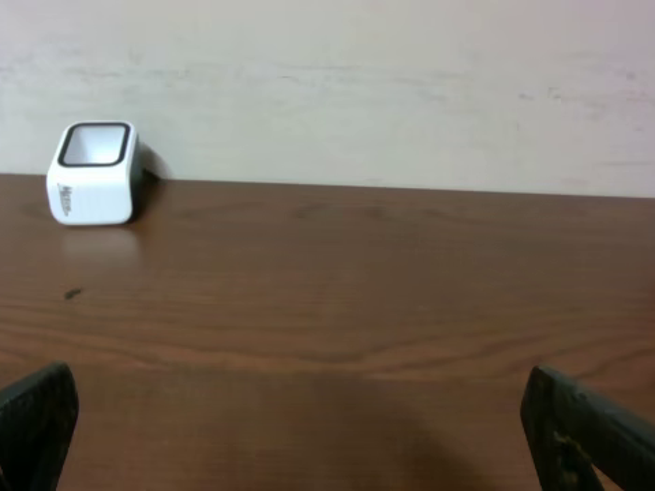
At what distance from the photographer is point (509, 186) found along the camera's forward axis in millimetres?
625

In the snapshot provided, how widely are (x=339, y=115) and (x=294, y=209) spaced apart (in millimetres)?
136

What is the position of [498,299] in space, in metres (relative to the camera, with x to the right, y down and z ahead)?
(0.154, 0.049, 0.413)

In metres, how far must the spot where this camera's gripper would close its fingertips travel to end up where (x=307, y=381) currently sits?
0.227

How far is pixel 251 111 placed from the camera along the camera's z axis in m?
0.561

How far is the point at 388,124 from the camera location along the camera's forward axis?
0.576 m

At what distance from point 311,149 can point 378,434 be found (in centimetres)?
39.9

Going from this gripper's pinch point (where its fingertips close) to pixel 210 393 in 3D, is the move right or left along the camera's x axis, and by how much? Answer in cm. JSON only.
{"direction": "left", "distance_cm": 7.2}

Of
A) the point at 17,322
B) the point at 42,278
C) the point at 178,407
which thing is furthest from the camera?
the point at 42,278

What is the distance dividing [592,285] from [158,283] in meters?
0.413

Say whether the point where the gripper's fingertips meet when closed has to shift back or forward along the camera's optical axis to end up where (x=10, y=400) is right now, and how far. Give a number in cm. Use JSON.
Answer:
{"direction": "back", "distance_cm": 2.0}

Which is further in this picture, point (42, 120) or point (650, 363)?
point (42, 120)

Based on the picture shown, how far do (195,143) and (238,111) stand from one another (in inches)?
2.91

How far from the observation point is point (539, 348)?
0.361m

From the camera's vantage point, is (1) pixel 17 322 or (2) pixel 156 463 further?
(1) pixel 17 322

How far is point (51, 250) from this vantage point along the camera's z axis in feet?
1.411

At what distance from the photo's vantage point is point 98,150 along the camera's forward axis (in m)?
0.494

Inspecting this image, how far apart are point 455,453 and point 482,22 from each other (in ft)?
1.530

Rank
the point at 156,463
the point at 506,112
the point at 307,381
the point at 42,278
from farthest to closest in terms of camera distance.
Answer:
1. the point at 506,112
2. the point at 42,278
3. the point at 307,381
4. the point at 156,463

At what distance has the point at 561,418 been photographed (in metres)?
0.084

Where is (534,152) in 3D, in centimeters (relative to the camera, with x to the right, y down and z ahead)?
(27.1, -12.3, 60.1)

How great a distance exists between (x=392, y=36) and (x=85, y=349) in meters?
0.462

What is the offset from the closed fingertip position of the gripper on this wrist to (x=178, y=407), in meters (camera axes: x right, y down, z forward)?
(-0.091, 0.072, 0.190)

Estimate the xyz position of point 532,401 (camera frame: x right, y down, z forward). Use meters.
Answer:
(0.042, 0.032, 0.094)

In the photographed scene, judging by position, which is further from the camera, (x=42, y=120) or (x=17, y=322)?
(x=42, y=120)

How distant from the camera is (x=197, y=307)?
1.219 feet

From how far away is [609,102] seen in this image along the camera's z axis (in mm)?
572
